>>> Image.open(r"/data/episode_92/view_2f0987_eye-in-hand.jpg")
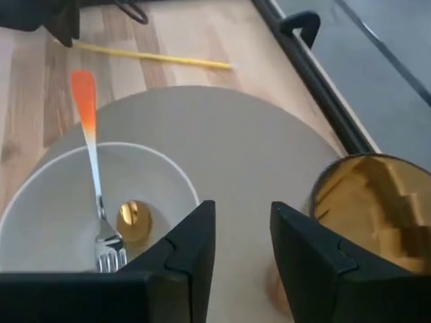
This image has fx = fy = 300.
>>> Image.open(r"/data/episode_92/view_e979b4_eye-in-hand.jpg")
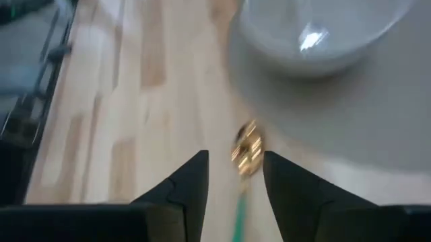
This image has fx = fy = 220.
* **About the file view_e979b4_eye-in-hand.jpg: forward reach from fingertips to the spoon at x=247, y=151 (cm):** 11.9
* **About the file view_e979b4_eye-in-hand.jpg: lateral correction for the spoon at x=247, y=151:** right
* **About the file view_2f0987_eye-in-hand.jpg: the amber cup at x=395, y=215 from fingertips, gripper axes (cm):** 9.6 right, 3.6 down, 5.7 forward
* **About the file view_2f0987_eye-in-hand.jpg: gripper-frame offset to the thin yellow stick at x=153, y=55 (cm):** 10.4 left, 5.0 up, 36.3 forward
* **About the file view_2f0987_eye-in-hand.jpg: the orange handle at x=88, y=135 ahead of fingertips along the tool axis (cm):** 14.8
